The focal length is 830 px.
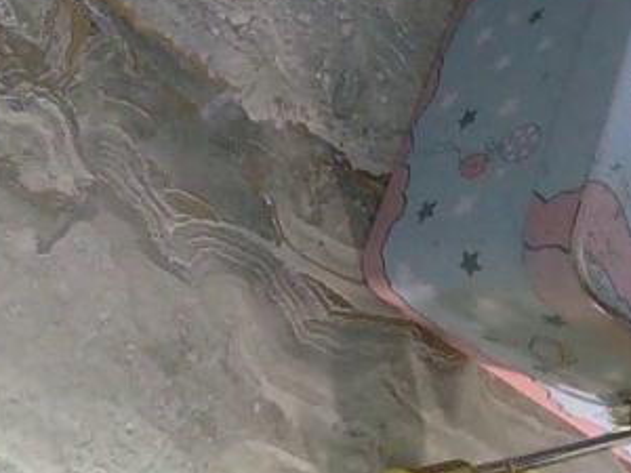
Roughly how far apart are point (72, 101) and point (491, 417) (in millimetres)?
167

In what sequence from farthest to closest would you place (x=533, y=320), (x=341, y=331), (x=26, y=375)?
(x=341, y=331), (x=533, y=320), (x=26, y=375)

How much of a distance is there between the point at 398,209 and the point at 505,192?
0.041m

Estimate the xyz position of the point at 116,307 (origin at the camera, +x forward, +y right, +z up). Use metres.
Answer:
(0.201, -0.049, -0.018)

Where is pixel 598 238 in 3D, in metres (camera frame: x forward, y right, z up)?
(0.194, 0.061, 0.000)

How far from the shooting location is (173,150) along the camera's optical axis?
214 mm

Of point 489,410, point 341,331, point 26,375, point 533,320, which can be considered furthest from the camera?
point 489,410

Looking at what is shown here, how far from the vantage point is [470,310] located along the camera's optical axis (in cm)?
22.6

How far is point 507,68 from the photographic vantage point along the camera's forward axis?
23.9cm

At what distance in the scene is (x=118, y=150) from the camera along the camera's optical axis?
20.5 cm

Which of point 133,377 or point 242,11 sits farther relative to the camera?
point 242,11

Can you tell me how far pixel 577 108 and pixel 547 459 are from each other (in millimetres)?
116

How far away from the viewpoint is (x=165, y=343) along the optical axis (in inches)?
8.20

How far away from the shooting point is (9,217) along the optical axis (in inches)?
7.32

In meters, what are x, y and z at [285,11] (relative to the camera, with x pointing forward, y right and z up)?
(0.240, -0.009, 0.065)

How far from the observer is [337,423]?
0.240 metres

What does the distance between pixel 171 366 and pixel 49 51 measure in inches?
3.34

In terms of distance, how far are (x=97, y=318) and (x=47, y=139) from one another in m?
0.045

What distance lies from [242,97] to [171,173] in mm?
32

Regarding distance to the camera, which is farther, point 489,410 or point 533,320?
point 489,410

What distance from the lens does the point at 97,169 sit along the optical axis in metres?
0.201

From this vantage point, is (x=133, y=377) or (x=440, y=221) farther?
(x=440, y=221)

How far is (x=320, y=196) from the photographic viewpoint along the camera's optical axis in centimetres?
24.2
